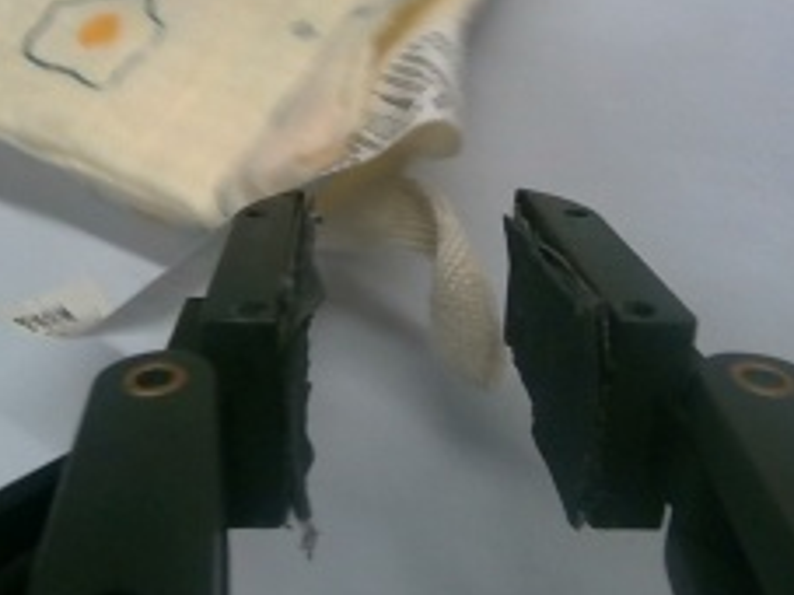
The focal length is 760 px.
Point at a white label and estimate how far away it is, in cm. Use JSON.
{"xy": [64, 313], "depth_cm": 14.9}
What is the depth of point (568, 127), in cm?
15.5
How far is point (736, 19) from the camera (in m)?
0.16
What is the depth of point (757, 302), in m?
0.13
